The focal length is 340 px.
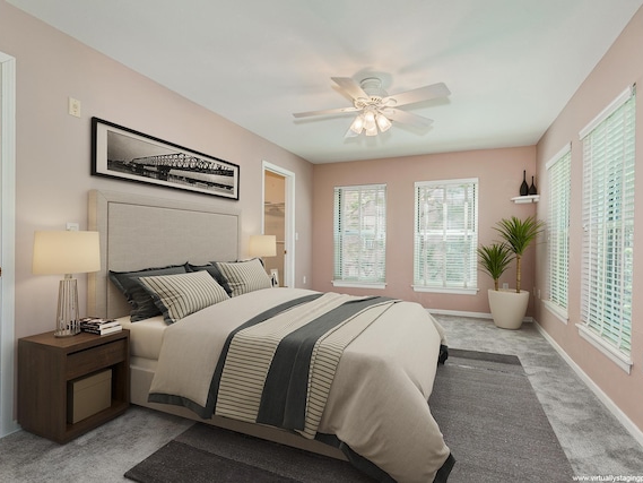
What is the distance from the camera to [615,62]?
237cm

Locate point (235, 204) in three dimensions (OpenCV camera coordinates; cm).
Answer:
(-106, -46, 421)

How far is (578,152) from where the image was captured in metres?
3.13

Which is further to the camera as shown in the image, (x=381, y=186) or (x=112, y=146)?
(x=381, y=186)

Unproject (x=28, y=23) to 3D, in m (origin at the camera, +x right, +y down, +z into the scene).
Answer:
(-1.89, -1.41, 2.24)

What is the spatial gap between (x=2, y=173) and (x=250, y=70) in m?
1.87

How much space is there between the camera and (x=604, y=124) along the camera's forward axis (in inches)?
101

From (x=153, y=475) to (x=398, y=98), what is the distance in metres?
2.92

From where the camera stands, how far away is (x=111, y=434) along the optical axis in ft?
6.93

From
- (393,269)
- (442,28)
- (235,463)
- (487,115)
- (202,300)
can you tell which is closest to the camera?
(235,463)

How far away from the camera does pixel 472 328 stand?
4557mm

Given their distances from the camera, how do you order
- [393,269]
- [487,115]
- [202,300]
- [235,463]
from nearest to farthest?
[235,463] < [202,300] < [487,115] < [393,269]

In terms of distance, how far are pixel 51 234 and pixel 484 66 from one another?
3.35 m

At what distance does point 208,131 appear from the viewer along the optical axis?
379 centimetres

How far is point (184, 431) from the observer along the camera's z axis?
214 centimetres

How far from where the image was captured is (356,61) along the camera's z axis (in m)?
2.69

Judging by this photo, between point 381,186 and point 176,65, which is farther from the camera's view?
point 381,186

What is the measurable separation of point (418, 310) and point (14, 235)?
2947 millimetres

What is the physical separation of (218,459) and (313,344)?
80 centimetres

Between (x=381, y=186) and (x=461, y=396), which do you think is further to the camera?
(x=381, y=186)

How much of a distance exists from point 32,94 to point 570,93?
14.5ft

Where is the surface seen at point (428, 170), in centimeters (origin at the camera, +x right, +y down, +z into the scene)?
(177, -117, 550)

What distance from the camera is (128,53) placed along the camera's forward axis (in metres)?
2.70
